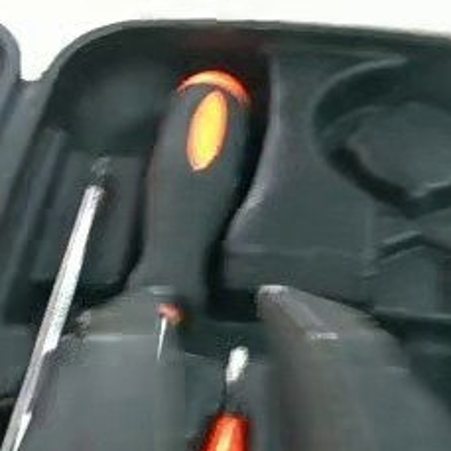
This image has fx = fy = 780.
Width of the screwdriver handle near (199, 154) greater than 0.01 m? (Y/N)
Y.
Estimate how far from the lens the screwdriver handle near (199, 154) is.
It's roughly 20.5 cm from the lens.
